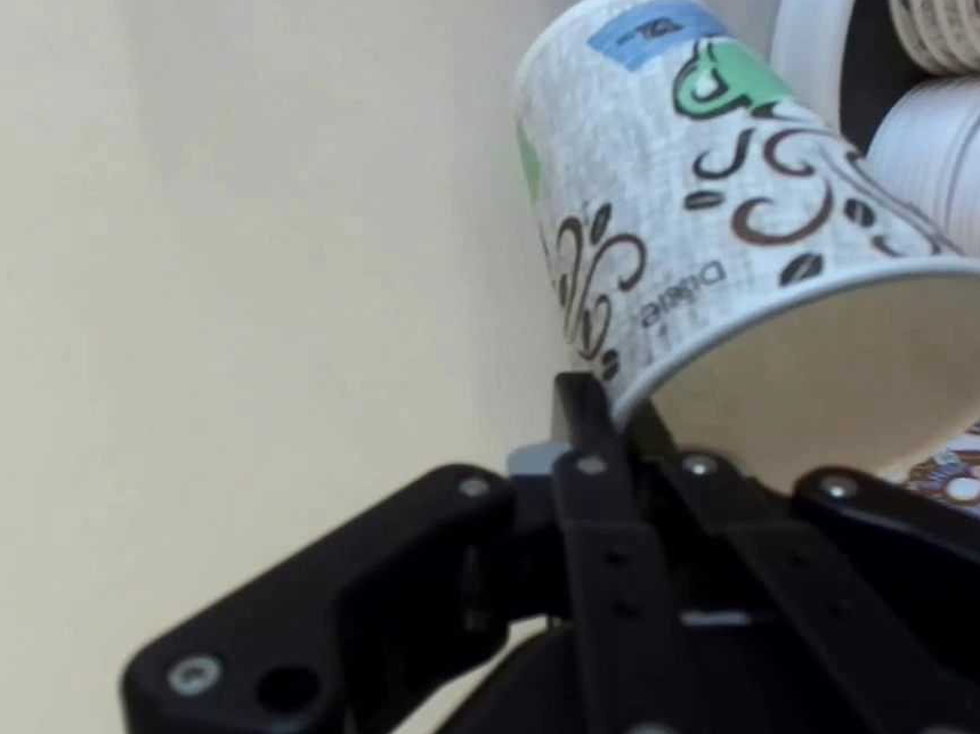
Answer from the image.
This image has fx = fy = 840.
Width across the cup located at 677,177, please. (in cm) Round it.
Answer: roughly 7 centimeters
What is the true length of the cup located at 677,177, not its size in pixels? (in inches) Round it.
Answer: My estimate is 5 inches.
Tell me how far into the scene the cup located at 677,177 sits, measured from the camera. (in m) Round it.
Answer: The camera is 0.16 meters from the cup located at 677,177.
